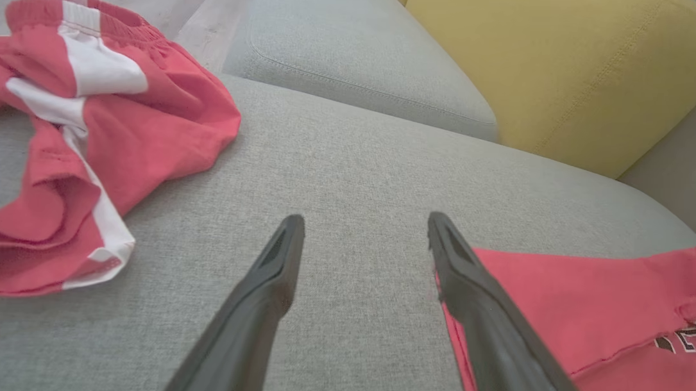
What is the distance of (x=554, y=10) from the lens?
0.63 m

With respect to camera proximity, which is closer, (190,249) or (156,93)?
(190,249)

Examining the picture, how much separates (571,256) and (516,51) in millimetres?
613

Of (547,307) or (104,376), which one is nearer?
(104,376)

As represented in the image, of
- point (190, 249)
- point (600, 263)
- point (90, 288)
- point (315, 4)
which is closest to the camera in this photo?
point (90, 288)

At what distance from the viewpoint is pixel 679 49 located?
49.0 cm

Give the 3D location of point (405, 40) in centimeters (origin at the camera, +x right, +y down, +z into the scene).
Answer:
(13.8, -37.2, 73.9)

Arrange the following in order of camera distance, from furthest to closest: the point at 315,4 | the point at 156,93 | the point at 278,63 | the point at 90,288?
the point at 315,4 → the point at 278,63 → the point at 156,93 → the point at 90,288

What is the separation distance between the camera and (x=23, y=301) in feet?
0.45

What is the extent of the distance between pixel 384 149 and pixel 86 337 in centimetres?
26.1

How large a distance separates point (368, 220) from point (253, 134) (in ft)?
0.41

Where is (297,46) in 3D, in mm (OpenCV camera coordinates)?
(-85, -255, 537)

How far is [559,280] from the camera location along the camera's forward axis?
24.5 cm

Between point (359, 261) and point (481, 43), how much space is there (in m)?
0.86

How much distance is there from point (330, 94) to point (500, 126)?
0.43 m

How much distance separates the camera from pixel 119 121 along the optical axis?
0.570 feet

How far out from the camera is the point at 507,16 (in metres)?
0.76

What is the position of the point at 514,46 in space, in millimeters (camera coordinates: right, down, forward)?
(397, -357, 718)

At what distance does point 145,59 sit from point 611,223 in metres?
0.50

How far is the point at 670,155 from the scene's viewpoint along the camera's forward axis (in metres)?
0.64

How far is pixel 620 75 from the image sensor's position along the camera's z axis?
0.52 m

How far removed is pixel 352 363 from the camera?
0.16 m

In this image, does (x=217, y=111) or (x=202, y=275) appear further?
(x=217, y=111)
